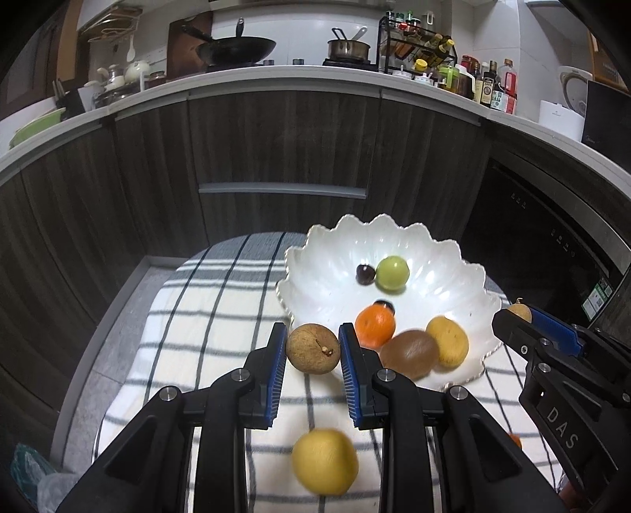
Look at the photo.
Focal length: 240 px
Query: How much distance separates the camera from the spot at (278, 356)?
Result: About 8.9 centimetres
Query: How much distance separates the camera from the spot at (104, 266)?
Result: About 69.6 centimetres
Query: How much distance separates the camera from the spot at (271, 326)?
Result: About 29.4 centimetres
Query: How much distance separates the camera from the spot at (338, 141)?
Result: About 65.9 centimetres
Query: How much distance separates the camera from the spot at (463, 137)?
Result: About 59.4 centimetres
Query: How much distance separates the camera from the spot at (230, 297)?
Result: About 32.4 centimetres
